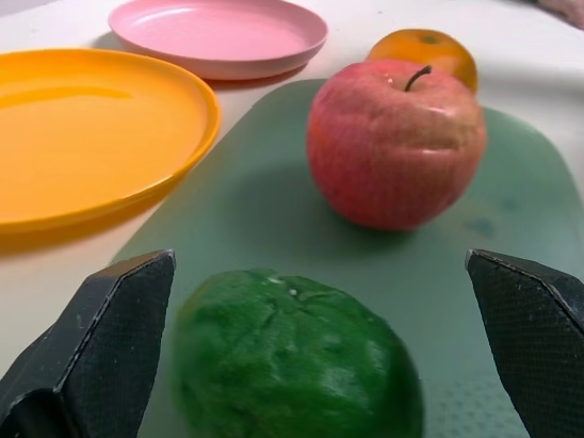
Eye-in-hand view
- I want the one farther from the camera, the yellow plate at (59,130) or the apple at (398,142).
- The yellow plate is the farther one.
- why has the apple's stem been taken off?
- it hasn't been, the apple still has a dark stem sticking out of the top.
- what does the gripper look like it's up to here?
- it looks like it's lining up to pick up the shiny green item between its jaws.
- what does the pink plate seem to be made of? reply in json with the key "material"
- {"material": "plastic"}
